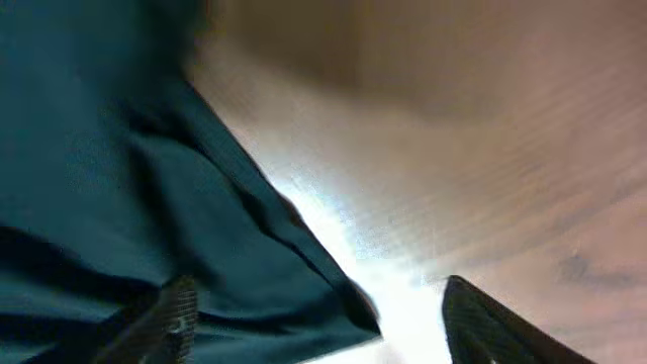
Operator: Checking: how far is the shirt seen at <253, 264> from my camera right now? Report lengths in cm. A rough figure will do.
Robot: approx. 18 cm
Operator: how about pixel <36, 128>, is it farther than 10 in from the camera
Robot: nope
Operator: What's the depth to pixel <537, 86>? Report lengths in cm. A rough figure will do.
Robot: approx. 15 cm
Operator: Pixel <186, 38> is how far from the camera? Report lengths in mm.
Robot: approx. 146 mm
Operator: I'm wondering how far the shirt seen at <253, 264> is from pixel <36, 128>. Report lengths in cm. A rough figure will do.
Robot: approx. 12 cm
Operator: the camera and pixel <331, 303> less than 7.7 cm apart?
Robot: nope
